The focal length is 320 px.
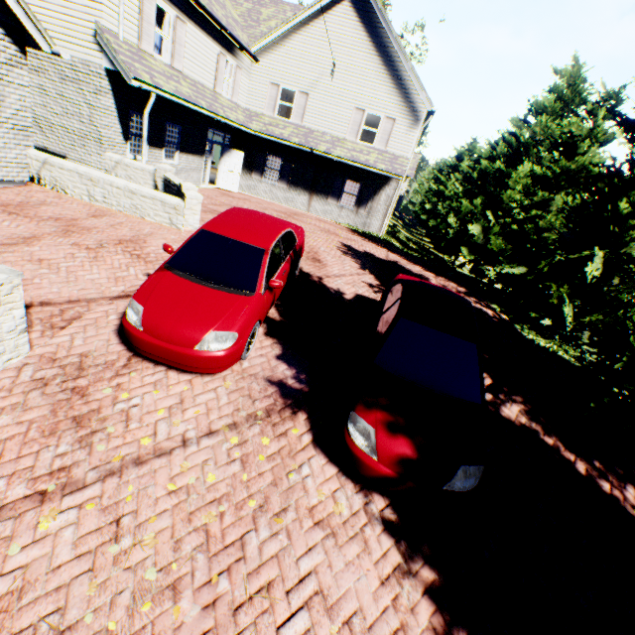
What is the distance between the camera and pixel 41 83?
10469mm

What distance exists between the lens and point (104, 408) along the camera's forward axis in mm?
4219

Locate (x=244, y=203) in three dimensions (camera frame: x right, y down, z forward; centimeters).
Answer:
(-373, -581, 1625)

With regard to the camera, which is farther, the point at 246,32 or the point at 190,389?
the point at 246,32

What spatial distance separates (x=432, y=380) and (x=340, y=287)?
462cm

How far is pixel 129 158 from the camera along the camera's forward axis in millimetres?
11922

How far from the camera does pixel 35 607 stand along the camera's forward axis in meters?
2.64

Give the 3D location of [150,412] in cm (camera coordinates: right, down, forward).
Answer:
(-228, 129, 433)

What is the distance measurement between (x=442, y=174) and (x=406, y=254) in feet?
135

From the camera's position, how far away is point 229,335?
187 inches

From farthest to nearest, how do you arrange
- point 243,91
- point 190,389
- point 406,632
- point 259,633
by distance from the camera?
point 243,91
point 190,389
point 406,632
point 259,633

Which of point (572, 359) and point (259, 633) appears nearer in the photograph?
point (259, 633)

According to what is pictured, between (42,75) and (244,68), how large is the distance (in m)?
10.1

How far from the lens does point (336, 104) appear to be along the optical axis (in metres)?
17.5

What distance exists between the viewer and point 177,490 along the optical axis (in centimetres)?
362

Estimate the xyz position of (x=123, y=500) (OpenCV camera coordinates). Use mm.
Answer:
(-2085, 1967, 3412)

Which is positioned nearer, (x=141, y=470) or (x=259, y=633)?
(x=259, y=633)

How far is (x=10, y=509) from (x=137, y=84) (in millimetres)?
11373

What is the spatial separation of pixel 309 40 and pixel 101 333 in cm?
1907

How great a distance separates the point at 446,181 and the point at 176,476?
43.4m

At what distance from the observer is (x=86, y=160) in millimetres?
11094

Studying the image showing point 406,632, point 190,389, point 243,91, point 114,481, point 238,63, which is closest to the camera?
point 406,632

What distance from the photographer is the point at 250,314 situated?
16.7ft
